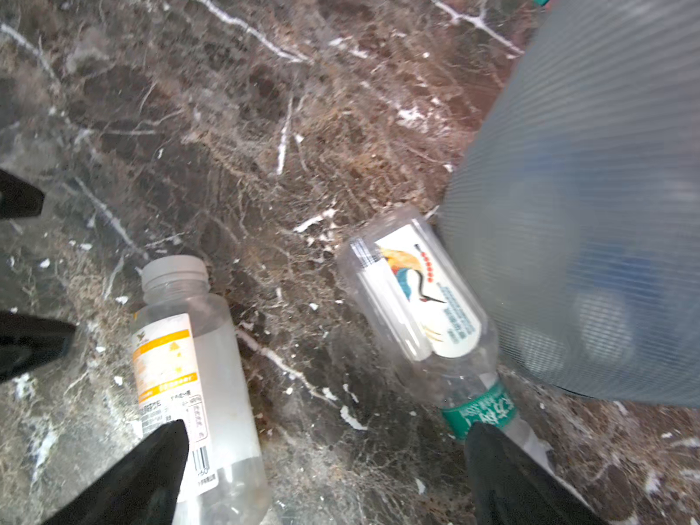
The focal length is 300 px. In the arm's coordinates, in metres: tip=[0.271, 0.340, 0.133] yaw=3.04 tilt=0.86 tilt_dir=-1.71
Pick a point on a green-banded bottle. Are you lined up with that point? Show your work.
Green-banded bottle: at (421, 300)
Going straight down, the gripper lands at: (313, 418)
Gap right in the image ≈ 0.060 m
Gap up in the image ≈ 0.059 m
Image right, in the arm's axes = (cos(yaw), sin(yaw)) = (cos(3.04), sin(3.04)) = (-0.995, 0.101)
Image up, in the arm's axes = (-sin(yaw), cos(yaw)) = (-0.101, -0.995)
Move = gap right × image right + gap up × image up = 0.060 × (-0.995, 0.101) + 0.059 × (-0.101, -0.995) = (-0.066, -0.053) m
New position = tip + move = (0.271, 0.340) + (-0.066, -0.053) = (0.205, 0.287) m
Length of the move = √((-0.066)² + (-0.053)²) = 0.085 m
Lined up (within 0.02 m)? 0.085 ≥ 0.02, so no
